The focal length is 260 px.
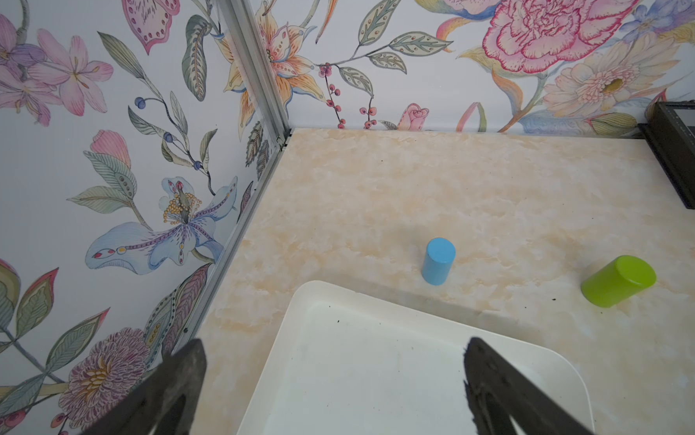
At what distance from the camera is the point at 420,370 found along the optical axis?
0.920ft

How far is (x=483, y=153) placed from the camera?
438 millimetres

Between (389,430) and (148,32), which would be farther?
(148,32)

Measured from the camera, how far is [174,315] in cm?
36.7

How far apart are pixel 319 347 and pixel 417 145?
0.34 meters

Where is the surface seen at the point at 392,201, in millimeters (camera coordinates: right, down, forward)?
(68, -25, 406)

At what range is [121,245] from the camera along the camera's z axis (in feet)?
0.93

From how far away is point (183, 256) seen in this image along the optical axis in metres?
0.37

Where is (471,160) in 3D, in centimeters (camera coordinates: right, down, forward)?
(20.0, -8.7, 43.2)

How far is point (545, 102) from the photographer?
429 mm

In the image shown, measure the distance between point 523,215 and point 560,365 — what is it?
184 mm

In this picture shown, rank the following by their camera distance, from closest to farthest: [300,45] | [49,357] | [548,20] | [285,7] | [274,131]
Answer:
[49,357] → [548,20] → [285,7] → [300,45] → [274,131]

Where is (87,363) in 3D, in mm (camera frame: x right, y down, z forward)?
(-266, 139, 265)

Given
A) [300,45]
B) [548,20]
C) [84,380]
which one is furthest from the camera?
[300,45]

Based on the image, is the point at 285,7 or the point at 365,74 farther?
the point at 365,74

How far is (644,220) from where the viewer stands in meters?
0.34

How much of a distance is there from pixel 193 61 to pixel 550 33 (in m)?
0.49

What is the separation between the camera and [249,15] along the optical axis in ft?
1.31

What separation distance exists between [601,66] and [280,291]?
0.53 m

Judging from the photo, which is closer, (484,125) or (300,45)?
(300,45)

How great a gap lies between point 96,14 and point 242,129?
0.803 ft

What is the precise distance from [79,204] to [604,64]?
0.66 m

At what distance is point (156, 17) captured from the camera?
0.29 metres
